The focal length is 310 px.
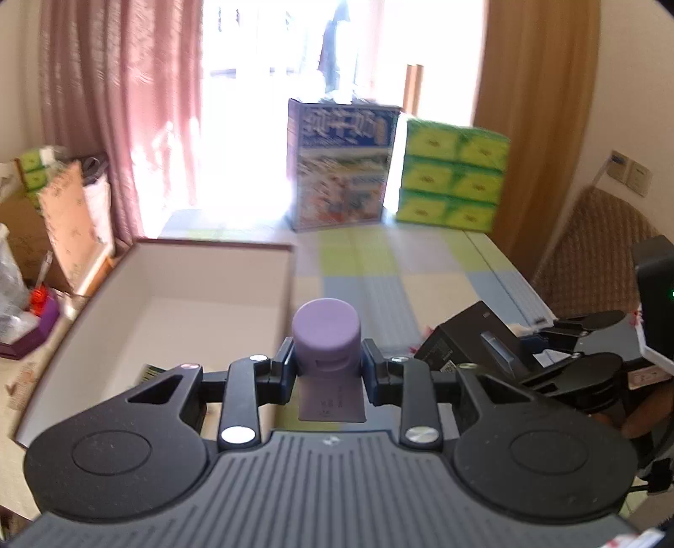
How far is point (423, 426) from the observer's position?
0.204 ft

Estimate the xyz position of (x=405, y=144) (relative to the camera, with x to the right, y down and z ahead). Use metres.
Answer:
(0.165, -0.279, 0.655)

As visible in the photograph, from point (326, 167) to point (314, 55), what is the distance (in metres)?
1.302

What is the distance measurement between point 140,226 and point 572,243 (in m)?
1.971

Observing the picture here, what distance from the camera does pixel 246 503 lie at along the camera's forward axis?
0.137 feet

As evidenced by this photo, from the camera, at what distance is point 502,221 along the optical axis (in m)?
0.901

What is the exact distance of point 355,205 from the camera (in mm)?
692

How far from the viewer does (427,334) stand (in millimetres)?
466

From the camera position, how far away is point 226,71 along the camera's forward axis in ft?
4.385

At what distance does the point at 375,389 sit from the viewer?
3.82 inches

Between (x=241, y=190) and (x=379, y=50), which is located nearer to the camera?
(x=379, y=50)

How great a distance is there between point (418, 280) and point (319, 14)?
5.260 ft

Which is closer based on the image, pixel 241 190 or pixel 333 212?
pixel 333 212

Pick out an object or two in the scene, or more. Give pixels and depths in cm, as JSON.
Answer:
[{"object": "brown storage box", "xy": [211, 295], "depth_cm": 46.4}, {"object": "chair", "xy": [598, 253], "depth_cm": 70.9}, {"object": "milk carton box", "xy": [341, 165], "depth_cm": 61.9}, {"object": "purple tube", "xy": [327, 337], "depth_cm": 11.7}]

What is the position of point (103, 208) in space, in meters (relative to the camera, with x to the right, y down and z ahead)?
(-1.107, -0.294, 1.214)

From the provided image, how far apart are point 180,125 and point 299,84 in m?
0.687

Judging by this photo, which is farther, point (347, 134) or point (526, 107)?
point (526, 107)

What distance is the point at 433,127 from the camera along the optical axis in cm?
62.9
